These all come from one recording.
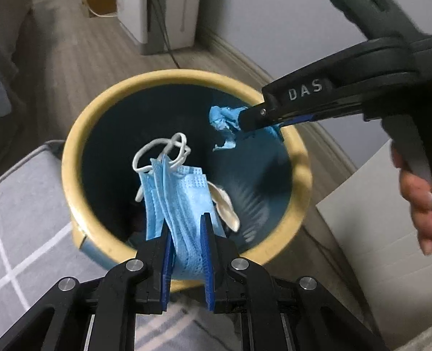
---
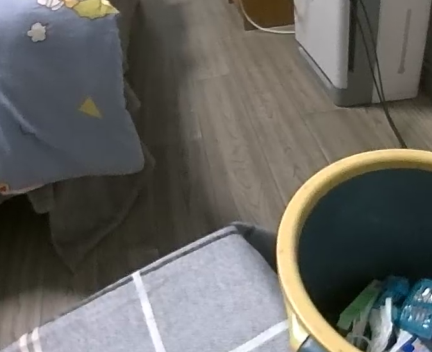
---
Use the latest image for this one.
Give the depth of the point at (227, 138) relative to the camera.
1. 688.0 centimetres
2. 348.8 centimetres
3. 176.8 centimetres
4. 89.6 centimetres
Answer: 4
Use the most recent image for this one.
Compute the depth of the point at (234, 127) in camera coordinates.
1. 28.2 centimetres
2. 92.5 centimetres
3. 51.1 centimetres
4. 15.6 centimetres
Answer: 2
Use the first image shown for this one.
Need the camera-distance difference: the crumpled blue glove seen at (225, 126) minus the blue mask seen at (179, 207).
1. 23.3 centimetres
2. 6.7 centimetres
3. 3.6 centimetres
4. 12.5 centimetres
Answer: 2
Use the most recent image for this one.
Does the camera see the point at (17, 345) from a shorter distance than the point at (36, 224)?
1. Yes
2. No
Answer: 1
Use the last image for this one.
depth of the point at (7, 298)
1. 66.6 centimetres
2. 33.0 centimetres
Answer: 1
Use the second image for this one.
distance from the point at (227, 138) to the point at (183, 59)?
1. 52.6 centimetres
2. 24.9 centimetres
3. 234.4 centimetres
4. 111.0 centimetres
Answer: 1
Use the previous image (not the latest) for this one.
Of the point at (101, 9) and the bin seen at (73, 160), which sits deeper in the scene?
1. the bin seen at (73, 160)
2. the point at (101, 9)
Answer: 2
